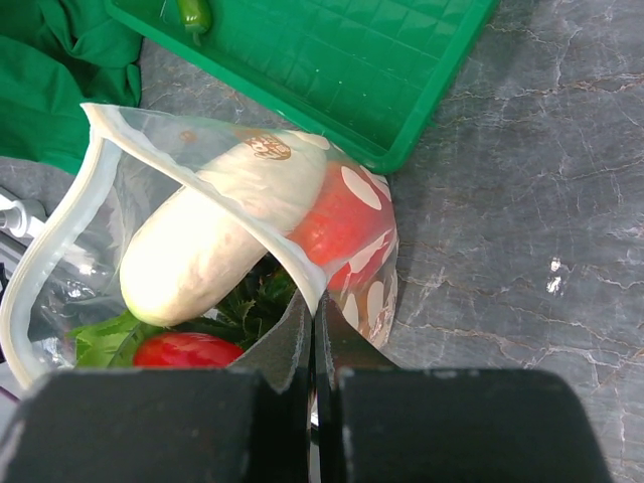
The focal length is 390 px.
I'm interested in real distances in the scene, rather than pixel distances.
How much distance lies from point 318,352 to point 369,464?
0.062 meters

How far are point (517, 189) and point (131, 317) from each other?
0.916 feet

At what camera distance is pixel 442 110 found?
0.319 meters

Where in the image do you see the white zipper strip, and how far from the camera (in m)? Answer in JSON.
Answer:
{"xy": [191, 182], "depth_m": 0.138}

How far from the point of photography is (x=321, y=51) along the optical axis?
362mm

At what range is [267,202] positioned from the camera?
0.499 feet

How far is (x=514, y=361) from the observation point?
30.8 cm

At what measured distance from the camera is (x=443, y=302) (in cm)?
33.1

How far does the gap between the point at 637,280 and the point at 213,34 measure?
17.40 inches

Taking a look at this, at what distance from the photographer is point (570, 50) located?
275 mm

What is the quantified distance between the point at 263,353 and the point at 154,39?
40.2 cm

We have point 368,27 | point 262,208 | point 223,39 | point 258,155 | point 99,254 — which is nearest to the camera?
point 262,208

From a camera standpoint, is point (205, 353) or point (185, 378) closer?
point (185, 378)

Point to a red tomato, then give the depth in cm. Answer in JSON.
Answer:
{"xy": [342, 216], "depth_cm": 18.1}

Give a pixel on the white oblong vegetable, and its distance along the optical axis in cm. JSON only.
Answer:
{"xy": [216, 236], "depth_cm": 18.3}

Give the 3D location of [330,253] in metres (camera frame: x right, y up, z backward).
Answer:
(0.004, -0.004, -0.161)

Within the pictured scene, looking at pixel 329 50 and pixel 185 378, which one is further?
pixel 329 50

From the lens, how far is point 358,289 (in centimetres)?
20.9

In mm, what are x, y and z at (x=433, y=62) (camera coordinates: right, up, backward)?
(92, 145, -317)

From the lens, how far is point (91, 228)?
0.185 metres
